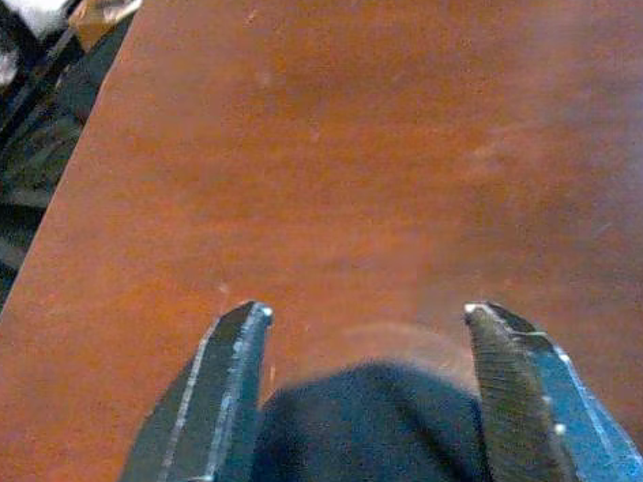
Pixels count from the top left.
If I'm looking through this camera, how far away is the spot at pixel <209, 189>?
Roughly 40.3 cm.
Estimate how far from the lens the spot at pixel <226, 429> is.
Roughly 7.2 cm.
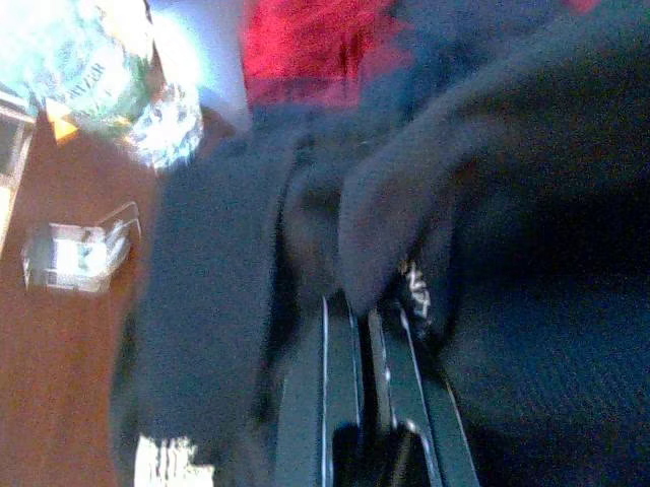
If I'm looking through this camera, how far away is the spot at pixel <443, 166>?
Roughly 7.6 cm.
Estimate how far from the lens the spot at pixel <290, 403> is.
Roughly 6.9 cm.
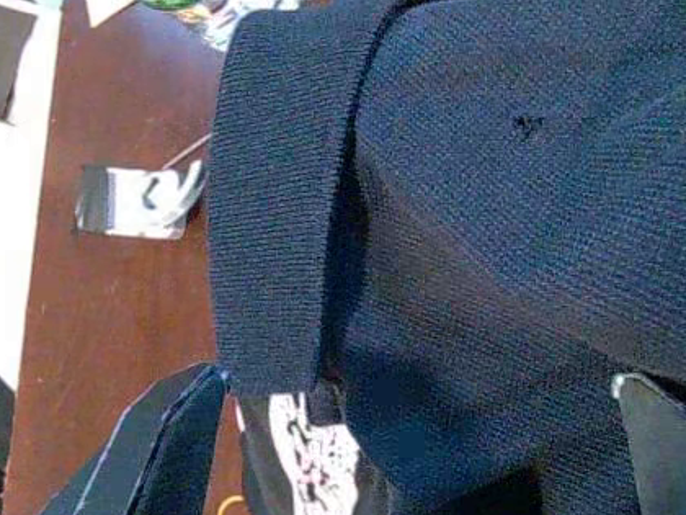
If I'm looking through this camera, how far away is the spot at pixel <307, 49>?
Roughly 13.2 cm.
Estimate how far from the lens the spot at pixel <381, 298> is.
Roughly 13.2 cm.
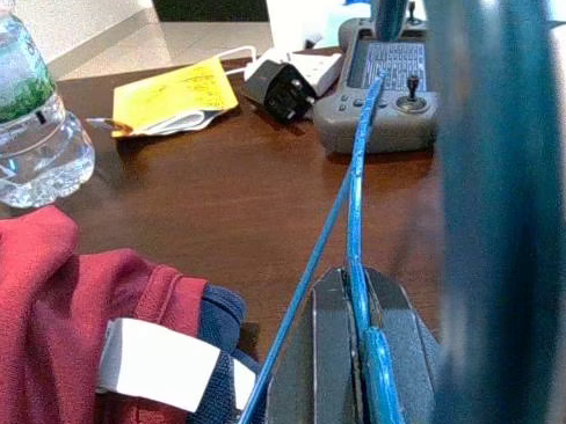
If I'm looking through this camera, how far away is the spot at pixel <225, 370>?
Roughly 17.5 cm.
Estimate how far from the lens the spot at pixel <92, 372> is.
Roughly 14.9 cm.
